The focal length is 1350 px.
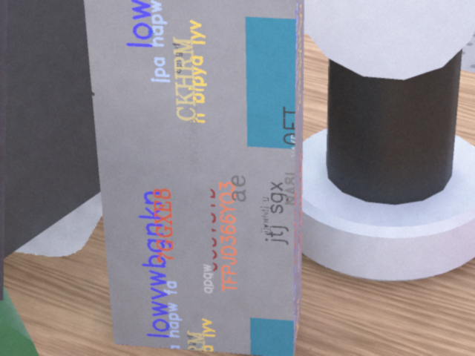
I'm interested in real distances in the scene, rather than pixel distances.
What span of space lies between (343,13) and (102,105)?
0.126 metres

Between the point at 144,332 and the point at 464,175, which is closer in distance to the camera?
the point at 144,332

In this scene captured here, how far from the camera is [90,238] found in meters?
0.745

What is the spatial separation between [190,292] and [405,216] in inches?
4.95

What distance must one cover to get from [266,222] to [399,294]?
117 millimetres

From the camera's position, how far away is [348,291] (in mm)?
702

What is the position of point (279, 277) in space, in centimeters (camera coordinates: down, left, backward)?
(4.7, -2.0, -63.2)

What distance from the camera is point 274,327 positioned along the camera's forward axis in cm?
64.8

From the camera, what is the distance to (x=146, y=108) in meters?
0.591

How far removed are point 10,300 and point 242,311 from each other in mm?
162

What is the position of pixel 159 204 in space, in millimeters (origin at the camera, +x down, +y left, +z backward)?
(12, 35, -618)

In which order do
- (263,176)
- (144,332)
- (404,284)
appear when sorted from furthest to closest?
(404,284)
(144,332)
(263,176)

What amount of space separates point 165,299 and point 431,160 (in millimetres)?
159

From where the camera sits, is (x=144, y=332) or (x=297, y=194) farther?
(x=144, y=332)

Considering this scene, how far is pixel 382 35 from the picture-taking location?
0.638 m

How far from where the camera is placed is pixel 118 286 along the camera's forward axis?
2.126 feet

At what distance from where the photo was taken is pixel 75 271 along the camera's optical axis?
72.0 centimetres

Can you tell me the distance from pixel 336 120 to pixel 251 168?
11.2 centimetres

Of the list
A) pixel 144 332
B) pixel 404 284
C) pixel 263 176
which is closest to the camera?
pixel 263 176

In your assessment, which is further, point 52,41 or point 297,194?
point 52,41

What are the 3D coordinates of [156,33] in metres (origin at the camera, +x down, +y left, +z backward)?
(-0.061, 0.034, -0.570)

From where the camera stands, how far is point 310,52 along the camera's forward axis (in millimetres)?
924

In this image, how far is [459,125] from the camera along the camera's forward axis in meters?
0.839
